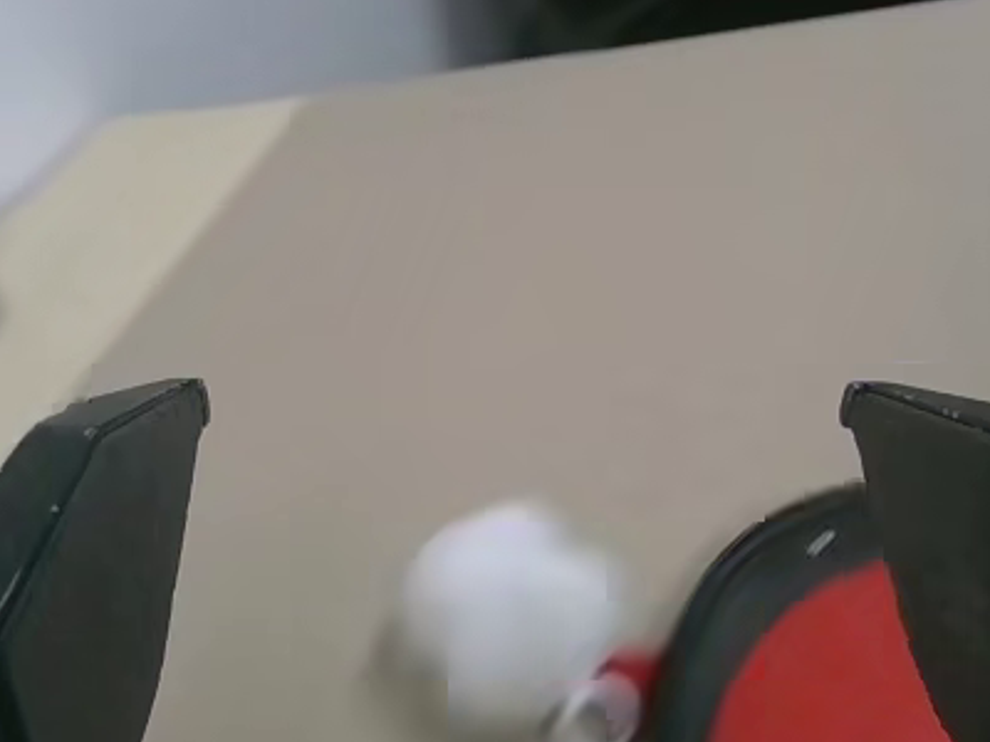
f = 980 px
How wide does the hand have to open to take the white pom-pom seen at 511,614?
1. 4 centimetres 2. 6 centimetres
2
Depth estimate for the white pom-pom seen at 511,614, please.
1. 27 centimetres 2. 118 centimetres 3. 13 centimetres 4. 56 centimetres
1
